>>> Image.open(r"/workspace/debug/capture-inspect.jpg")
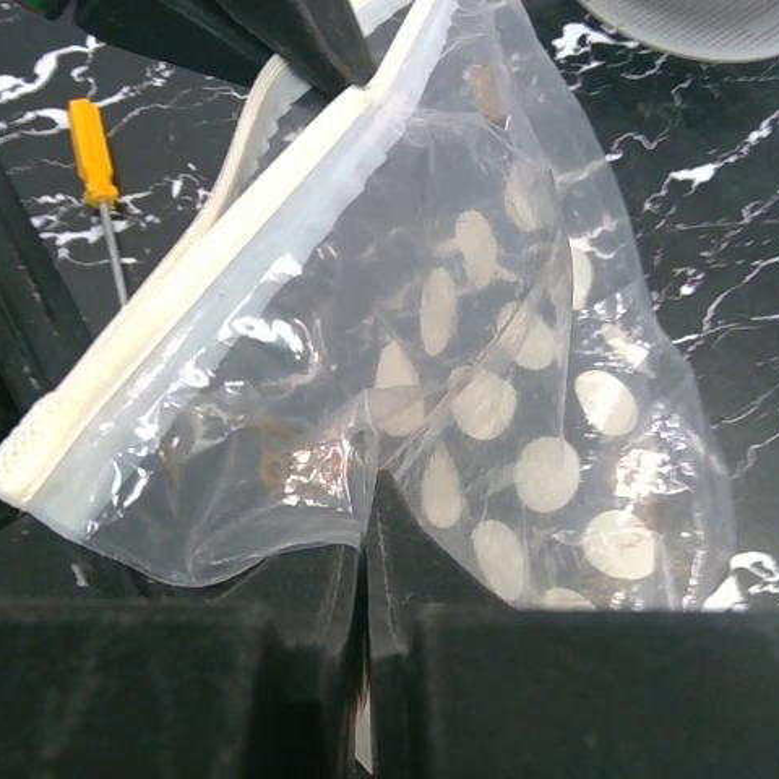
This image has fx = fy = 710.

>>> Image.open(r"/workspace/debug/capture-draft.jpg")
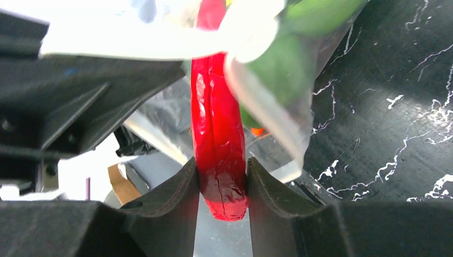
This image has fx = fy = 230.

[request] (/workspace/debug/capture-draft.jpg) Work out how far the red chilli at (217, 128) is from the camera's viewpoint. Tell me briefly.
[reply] 10.7 cm or so.
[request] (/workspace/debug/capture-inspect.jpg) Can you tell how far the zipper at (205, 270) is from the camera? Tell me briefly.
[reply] It's 10.2 cm away.
